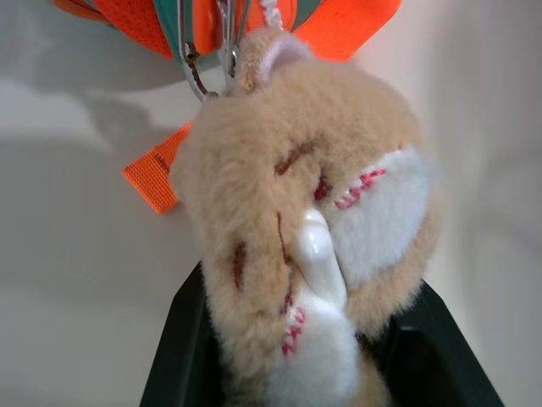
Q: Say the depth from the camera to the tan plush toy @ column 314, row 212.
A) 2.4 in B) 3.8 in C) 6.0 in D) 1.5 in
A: A
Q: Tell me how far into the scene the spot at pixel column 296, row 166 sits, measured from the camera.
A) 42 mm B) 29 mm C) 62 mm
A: C
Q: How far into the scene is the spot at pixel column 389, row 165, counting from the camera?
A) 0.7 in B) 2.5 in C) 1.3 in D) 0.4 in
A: B
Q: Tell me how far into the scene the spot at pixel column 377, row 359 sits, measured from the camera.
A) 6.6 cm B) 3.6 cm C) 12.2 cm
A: A
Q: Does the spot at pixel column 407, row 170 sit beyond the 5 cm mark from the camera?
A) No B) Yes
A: B
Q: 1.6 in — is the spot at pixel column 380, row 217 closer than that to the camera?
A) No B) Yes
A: A
